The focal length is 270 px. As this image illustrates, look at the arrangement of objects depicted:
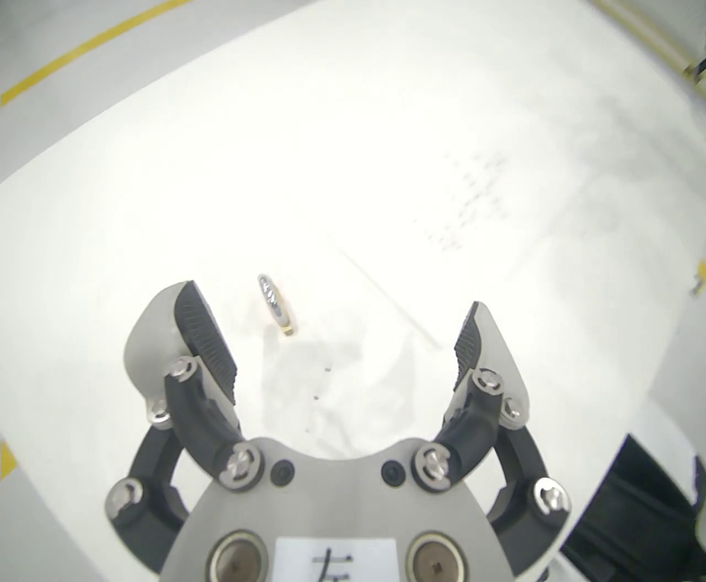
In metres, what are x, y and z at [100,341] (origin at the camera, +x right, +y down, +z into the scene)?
(-0.191, 0.040, 0.197)

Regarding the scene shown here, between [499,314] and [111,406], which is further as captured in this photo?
[499,314]

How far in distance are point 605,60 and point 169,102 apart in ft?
2.07

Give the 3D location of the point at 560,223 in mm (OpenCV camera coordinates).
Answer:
(236, -73, 274)

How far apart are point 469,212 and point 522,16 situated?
1.241 ft

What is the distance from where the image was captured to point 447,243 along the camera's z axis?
251 millimetres

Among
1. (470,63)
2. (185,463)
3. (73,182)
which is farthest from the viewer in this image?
(470,63)

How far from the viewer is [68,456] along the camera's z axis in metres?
0.18

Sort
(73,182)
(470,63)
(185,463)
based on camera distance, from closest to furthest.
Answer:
(185,463) < (73,182) < (470,63)

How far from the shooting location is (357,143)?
264 mm

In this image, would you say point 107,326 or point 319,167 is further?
point 319,167

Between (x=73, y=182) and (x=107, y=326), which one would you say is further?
(x=73, y=182)

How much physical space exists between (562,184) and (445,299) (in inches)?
8.18

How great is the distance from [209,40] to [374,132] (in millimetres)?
215

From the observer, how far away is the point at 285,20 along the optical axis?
0.30 meters

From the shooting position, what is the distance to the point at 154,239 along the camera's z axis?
8.64 inches

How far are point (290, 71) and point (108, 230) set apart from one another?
9.60 inches

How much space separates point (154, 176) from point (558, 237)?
406 millimetres

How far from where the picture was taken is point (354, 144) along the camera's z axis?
26.3 centimetres

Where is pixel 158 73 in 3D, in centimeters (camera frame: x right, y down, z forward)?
(-19.6, -23.0, 25.8)

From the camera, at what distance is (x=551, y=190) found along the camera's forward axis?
28.2cm

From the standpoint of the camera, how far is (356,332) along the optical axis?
223mm

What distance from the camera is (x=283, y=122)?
10.23 inches
